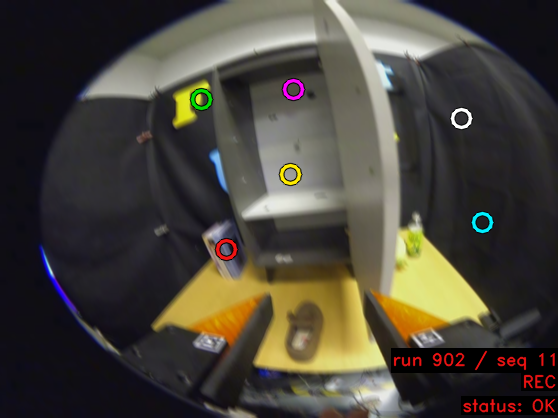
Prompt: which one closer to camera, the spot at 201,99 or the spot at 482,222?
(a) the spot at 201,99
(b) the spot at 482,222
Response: (b)

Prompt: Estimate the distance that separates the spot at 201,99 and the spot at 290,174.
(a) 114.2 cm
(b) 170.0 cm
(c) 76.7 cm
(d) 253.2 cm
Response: (c)

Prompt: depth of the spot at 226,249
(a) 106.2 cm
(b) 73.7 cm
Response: (b)

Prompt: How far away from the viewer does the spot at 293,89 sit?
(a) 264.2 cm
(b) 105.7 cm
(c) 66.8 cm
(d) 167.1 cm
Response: (c)

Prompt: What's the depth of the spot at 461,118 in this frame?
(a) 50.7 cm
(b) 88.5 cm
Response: (a)

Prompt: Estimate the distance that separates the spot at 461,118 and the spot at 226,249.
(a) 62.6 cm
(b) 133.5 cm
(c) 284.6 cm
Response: (b)

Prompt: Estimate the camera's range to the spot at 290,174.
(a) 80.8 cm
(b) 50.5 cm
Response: (a)

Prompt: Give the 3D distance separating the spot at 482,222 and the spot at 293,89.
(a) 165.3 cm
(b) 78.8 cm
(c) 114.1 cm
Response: (c)

